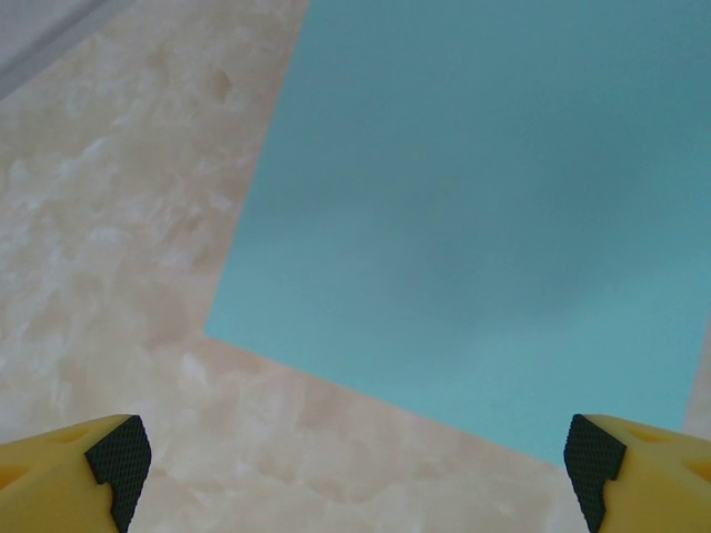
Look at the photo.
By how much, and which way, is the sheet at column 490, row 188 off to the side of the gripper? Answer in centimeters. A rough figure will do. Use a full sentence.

The horizontal offset in the image from the tool tip to the sheet at column 490, row 188 is 6 cm to the right.

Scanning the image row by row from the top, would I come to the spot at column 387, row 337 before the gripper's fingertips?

Yes.

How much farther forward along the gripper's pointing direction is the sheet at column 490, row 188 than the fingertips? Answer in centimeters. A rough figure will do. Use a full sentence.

Projected onto the approach axis, the distance from the fingertips to the sheet at column 490, row 188 comes to 11 cm.

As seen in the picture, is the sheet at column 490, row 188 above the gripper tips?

Yes.

